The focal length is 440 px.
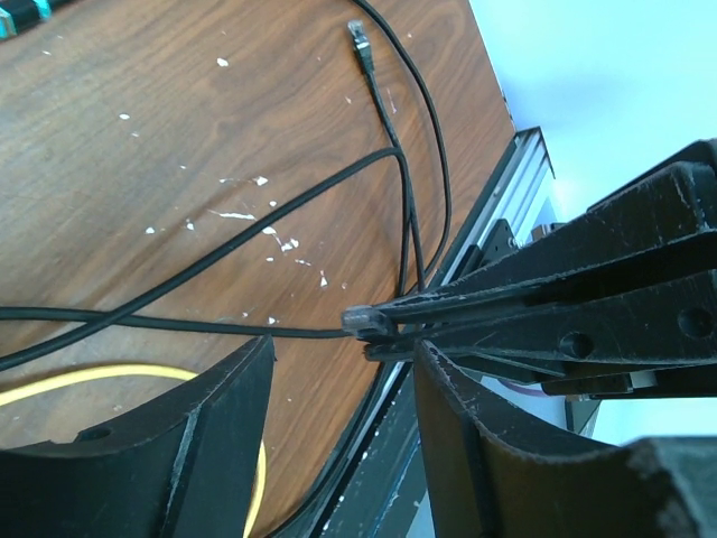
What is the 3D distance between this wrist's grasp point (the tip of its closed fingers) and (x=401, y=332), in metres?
0.034

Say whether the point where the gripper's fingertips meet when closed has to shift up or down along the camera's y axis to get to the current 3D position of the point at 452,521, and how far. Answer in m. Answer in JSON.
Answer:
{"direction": "down", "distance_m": 0.023}

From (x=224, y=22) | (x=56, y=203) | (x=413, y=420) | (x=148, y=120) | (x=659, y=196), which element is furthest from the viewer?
(x=413, y=420)

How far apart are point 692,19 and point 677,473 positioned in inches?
26.29

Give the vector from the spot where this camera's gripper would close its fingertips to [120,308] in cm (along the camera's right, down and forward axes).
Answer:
(-12.8, -0.4, 9.2)

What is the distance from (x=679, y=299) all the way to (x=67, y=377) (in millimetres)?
269

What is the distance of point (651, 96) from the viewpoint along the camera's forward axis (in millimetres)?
576

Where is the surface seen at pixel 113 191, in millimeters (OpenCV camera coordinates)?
(-146, -47, 251)

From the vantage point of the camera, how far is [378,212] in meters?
0.420

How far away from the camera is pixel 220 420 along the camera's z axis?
0.091 meters

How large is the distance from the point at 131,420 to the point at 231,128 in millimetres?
267

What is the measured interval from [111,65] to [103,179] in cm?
6.7

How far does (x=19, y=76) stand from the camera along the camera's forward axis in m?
0.220

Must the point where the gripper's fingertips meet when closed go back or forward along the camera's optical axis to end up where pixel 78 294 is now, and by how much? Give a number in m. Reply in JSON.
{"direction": "forward", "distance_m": 0.091}

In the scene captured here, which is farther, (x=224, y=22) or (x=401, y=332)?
(x=224, y=22)

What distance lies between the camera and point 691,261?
0.409 ft

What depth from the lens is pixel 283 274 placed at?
1.118ft

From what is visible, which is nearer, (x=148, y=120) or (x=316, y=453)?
(x=148, y=120)

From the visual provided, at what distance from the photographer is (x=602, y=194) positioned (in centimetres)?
71.3

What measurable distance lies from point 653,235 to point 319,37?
32.8 centimetres

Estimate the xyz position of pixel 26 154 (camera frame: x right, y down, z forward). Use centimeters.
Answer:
(-17.4, -6.1, 22.2)

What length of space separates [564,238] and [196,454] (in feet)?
0.406

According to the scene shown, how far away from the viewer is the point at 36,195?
225 mm

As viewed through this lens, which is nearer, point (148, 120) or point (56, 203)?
point (56, 203)

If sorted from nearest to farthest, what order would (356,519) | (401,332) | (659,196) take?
(659,196) < (401,332) < (356,519)

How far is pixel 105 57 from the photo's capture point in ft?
0.812

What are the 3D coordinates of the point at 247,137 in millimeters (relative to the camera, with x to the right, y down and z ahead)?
(-86, -98, 314)
